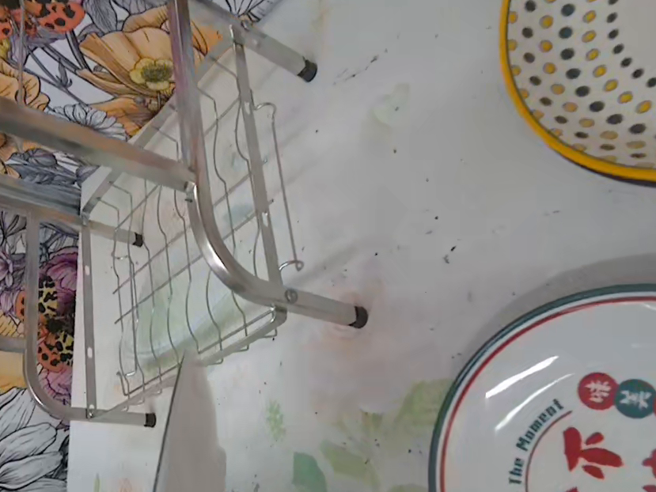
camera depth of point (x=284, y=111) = 54 cm
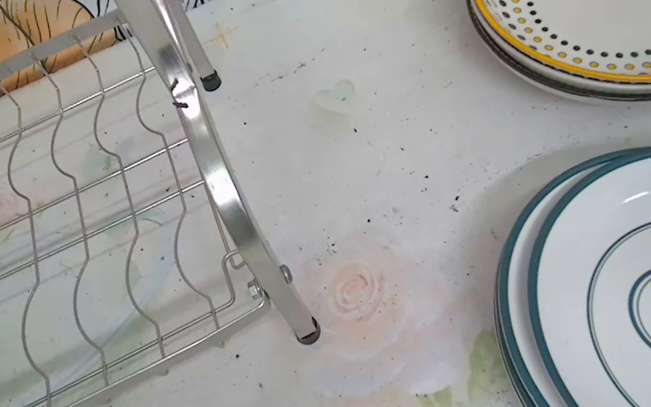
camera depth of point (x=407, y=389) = 30 cm
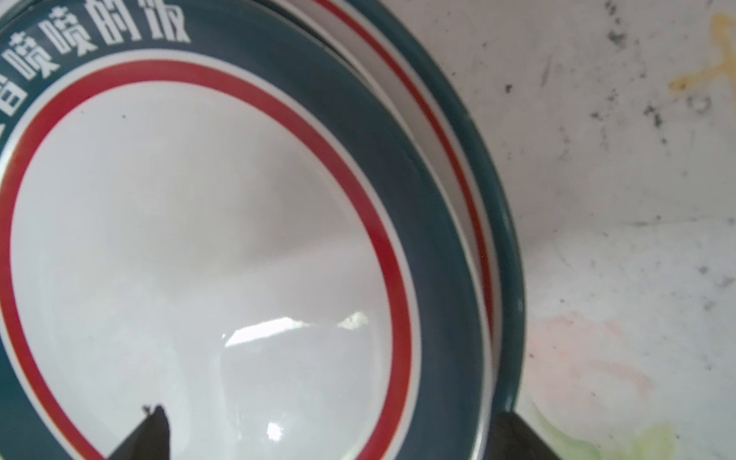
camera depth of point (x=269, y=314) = 14 cm
